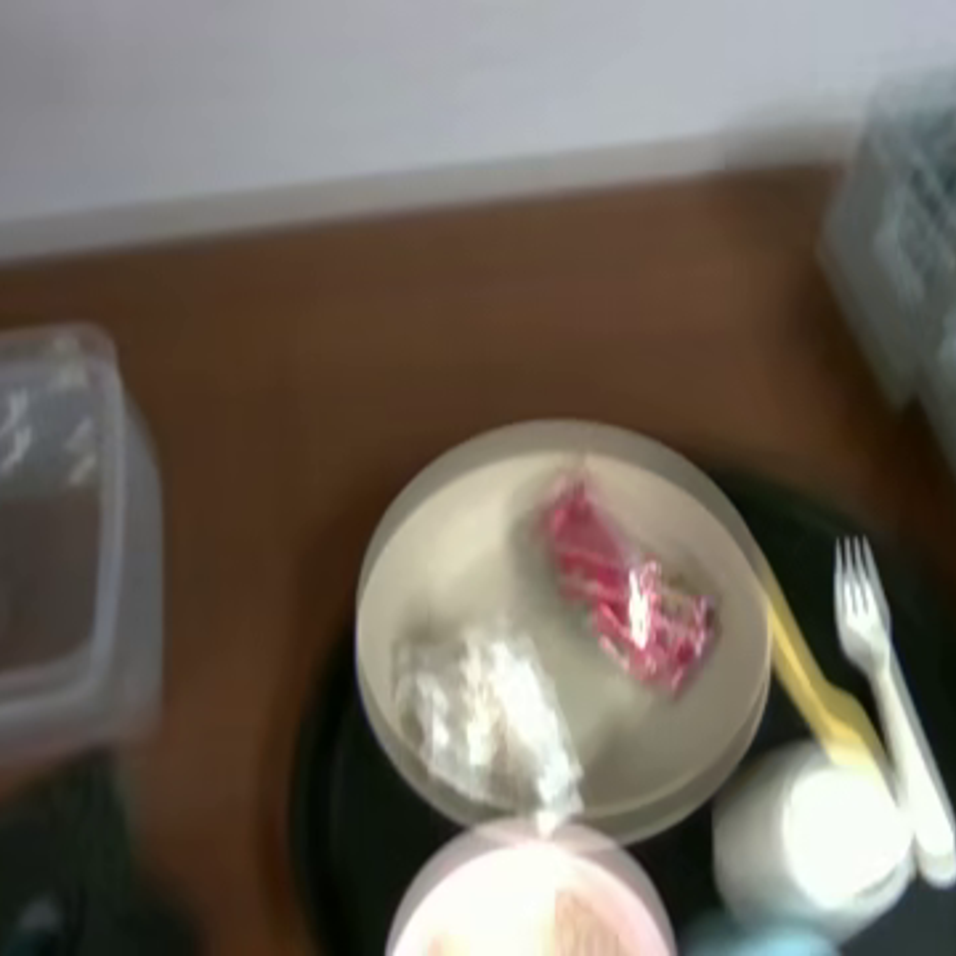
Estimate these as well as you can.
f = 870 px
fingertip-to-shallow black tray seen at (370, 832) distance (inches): 14.0
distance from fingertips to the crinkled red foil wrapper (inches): 14.0
